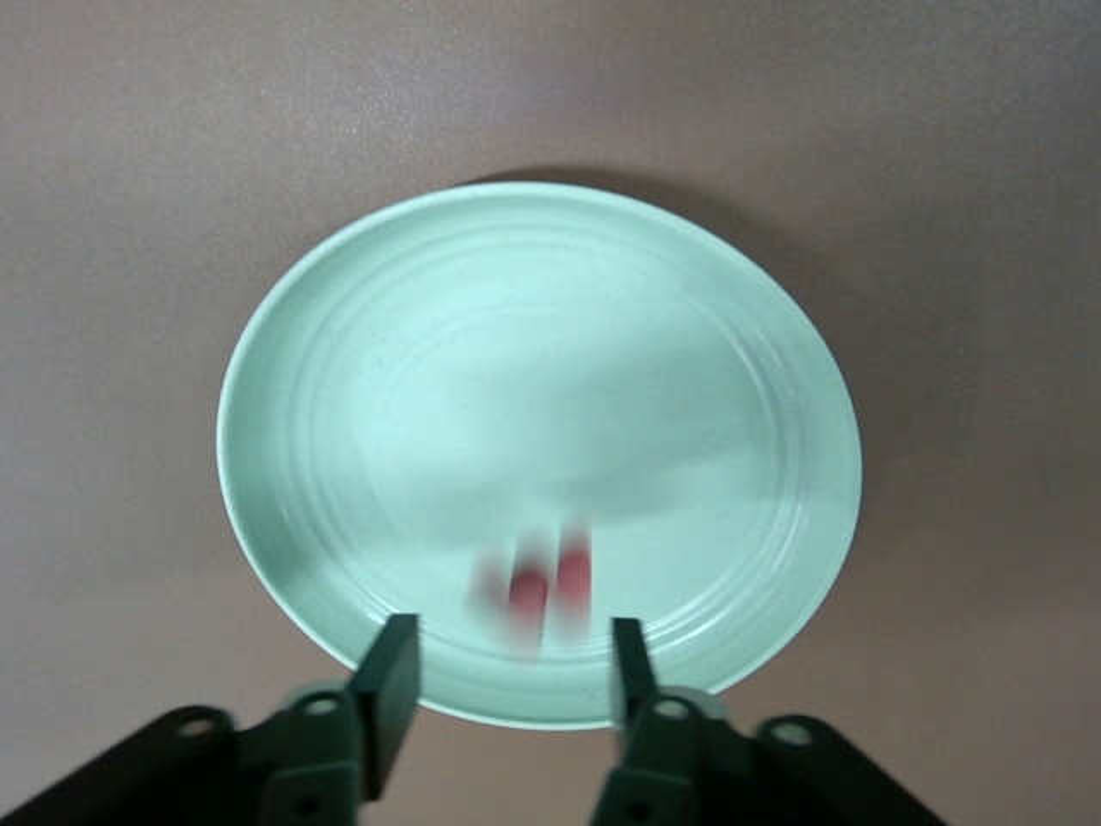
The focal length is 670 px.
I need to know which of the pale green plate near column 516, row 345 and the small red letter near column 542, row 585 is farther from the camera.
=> The small red letter.
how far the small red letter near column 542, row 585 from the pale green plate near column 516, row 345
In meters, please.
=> 0.093 m.
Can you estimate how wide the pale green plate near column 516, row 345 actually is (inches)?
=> 7.7 in.
